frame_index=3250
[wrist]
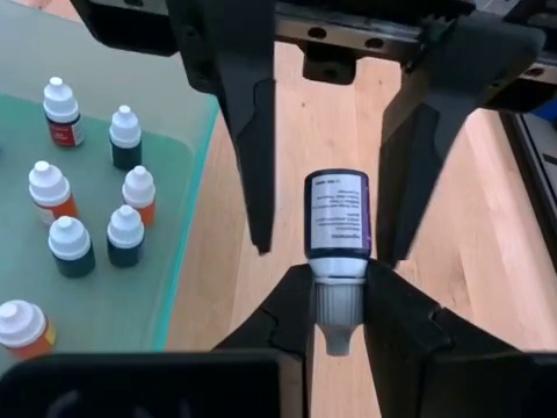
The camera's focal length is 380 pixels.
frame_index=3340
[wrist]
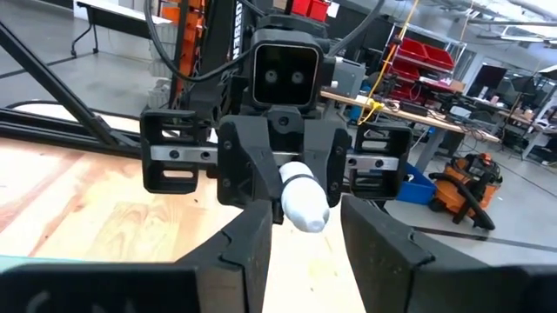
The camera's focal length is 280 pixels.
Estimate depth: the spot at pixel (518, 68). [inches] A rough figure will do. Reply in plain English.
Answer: It's 190 inches away.
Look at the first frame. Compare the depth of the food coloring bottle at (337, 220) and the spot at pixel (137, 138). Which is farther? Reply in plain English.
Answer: Farther: the spot at pixel (137, 138)
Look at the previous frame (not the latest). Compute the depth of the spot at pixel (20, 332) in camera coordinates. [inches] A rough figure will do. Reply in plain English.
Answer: It's about 7 inches away.
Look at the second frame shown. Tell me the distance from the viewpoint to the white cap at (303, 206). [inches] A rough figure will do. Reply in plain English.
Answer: Around 5 inches.
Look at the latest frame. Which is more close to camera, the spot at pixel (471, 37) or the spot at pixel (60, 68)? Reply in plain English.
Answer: The spot at pixel (60, 68), it seems.
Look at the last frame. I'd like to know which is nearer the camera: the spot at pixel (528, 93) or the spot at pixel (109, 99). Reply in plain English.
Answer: The spot at pixel (109, 99) is in front.
